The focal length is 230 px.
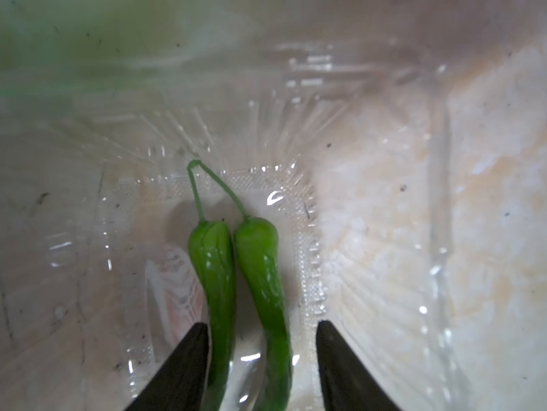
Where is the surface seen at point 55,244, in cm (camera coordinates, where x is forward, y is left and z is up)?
(9.6, 9.7, -1.6)

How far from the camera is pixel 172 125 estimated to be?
0.102 meters

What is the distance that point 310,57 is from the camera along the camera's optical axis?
4.38 inches

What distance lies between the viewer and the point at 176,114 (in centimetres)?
10.2

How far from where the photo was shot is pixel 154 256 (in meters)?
0.104

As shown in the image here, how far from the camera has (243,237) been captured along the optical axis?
0.091 meters

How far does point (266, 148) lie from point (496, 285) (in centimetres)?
14.7

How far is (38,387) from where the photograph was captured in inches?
3.87

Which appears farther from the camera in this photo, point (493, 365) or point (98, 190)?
point (493, 365)

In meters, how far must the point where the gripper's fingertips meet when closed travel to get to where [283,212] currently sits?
0.051

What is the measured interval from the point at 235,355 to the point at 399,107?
14.3cm

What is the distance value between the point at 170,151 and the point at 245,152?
0.035m

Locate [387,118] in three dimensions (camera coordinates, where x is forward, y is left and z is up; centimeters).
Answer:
(12.0, -5.7, 4.1)

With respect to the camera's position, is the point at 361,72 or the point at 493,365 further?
the point at 493,365

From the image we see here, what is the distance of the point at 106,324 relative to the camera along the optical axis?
0.102m

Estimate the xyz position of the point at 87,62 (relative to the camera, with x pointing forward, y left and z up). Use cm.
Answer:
(9.4, 8.1, 5.8)

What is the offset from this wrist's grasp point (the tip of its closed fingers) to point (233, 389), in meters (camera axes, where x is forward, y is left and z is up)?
(0.019, 0.014, -0.037)

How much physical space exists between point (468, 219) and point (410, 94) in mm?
71

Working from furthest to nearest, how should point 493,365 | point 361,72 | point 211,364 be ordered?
point 493,365 > point 361,72 > point 211,364

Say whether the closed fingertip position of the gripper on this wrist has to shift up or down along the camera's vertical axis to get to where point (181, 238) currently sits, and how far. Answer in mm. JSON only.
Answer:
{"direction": "up", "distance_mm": 35}

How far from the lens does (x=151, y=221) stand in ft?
0.337

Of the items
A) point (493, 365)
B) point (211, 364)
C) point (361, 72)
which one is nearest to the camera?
point (211, 364)

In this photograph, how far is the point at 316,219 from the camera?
0.383 ft

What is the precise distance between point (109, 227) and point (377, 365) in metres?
0.151

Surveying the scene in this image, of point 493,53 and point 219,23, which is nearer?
point 219,23

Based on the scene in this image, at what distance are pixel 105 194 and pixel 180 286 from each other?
0.052 m

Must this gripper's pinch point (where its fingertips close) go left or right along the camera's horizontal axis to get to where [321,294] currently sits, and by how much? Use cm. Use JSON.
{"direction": "right", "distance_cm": 3.0}
